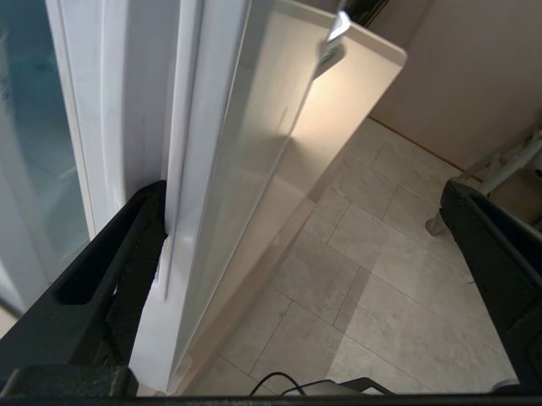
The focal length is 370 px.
which is nearer, the point at x=513, y=77 or the point at x=270, y=235
Tell me briefly. Pretty sure it's the point at x=270, y=235.
which is nearer, the point at x=460, y=49 or the point at x=340, y=349
Tell me briefly. Pretty sure it's the point at x=340, y=349.
which is nearer, the point at x=451, y=144 or the point at x=525, y=144
Tell me briefly. Pretty sure it's the point at x=525, y=144.
